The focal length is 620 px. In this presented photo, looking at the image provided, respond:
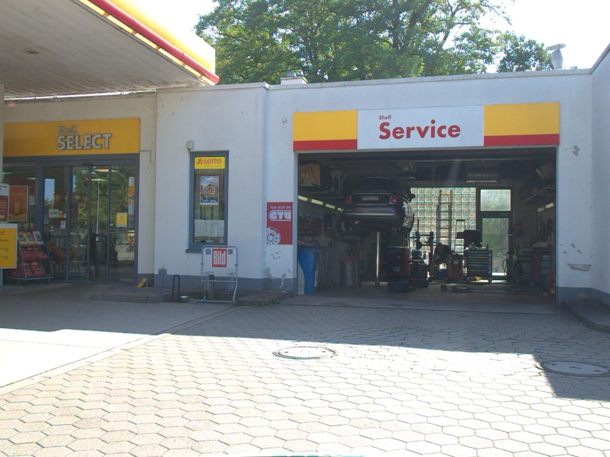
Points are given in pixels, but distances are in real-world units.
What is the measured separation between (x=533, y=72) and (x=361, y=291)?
600 centimetres

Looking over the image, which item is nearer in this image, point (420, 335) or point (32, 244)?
point (420, 335)

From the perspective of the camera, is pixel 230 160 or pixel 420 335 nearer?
pixel 420 335

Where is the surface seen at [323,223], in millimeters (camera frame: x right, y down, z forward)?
(540, -133, 18418)

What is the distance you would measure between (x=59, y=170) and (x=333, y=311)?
10967 mm

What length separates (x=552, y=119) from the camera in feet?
40.7

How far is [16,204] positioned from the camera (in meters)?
15.4

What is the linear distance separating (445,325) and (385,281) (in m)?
9.61

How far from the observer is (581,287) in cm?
1224

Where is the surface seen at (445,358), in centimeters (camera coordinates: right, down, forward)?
(163, 145, 721)

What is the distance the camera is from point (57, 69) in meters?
13.0

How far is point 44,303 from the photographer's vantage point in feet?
40.0

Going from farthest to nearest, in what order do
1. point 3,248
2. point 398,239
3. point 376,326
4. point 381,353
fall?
point 398,239 > point 3,248 > point 376,326 > point 381,353

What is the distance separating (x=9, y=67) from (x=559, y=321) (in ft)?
38.5

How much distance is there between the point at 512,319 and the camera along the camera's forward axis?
10283 millimetres

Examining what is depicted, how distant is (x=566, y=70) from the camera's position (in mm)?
12348

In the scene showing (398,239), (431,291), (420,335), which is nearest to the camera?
(420,335)

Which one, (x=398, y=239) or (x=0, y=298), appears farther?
(x=398, y=239)

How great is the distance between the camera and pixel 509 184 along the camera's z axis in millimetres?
20947

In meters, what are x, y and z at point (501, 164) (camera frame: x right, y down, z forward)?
(6.53, -2.02, 20.65)

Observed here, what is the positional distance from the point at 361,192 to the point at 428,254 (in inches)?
267

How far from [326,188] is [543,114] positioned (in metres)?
5.49

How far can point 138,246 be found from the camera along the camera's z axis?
47.5 feet
